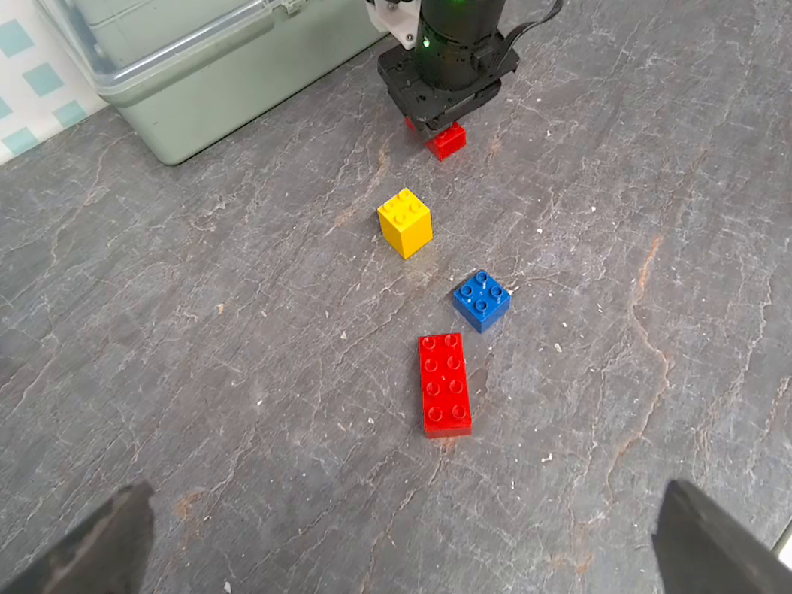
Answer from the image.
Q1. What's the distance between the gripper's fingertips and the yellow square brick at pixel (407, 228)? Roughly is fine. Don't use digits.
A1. three hundred nineteen millimetres

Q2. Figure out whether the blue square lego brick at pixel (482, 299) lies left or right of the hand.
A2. right

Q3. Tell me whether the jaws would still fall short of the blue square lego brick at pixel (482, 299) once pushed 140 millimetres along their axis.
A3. yep

